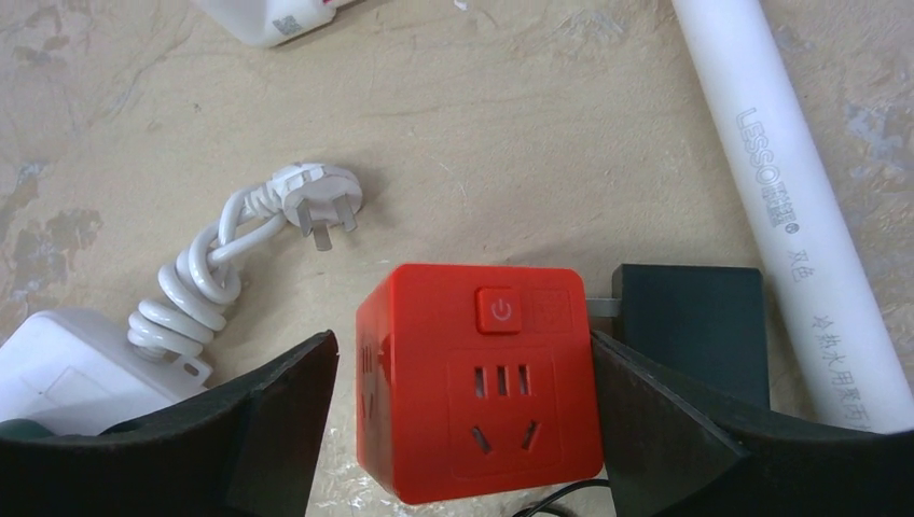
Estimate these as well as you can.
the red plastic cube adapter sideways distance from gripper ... Right 0.5 cm.
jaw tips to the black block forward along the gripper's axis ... 0.6 cm.
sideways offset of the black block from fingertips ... Right 7.4 cm.
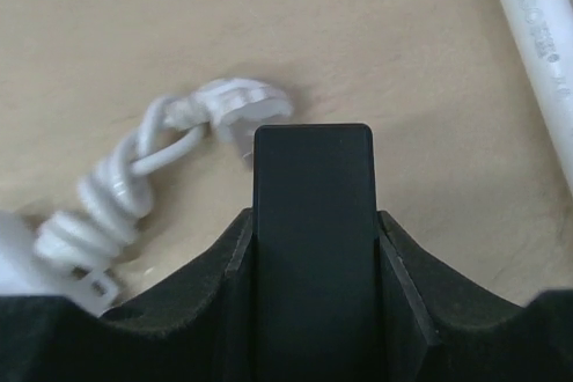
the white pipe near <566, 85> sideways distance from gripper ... Right 9.6 cm.
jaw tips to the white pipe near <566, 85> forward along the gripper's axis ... 6.6 cm.
